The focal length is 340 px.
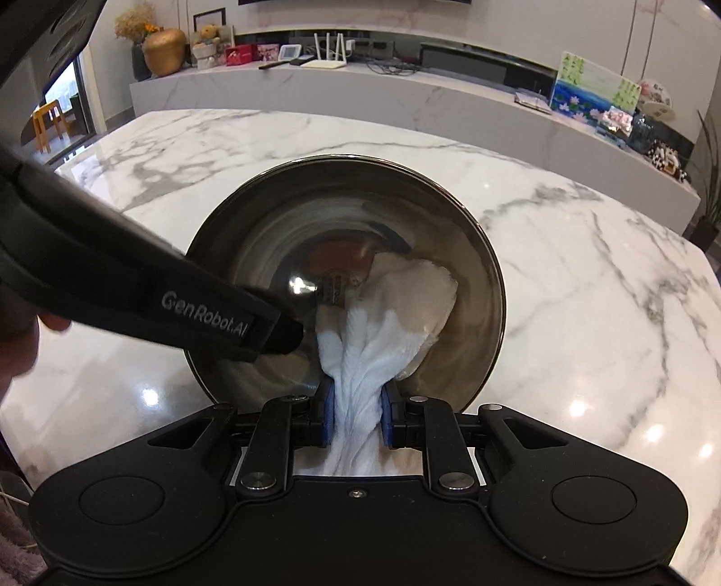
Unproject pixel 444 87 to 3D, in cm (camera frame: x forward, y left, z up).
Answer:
(110.2, -33.6, 85.4)

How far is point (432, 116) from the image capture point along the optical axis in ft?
3.963

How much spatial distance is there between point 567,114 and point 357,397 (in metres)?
1.575

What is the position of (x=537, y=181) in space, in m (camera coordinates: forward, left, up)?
(0.371, -0.229, 0.157)

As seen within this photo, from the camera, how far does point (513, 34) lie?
96.7 centimetres

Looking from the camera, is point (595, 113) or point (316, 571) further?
point (595, 113)

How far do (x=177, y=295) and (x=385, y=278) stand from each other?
8.7 cm

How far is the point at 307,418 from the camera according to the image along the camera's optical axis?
93 mm

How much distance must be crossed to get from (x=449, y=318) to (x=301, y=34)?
6.164 feet

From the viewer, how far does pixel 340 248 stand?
0.127 metres

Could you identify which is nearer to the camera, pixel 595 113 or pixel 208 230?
pixel 208 230

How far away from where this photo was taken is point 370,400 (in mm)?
121

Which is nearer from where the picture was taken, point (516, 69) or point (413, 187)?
point (413, 187)

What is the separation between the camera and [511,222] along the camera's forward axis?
0.989ft

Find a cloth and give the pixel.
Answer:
(383, 316)

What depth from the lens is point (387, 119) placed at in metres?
1.291

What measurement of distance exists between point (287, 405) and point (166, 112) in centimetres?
76.8

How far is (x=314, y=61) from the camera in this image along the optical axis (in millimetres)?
1321
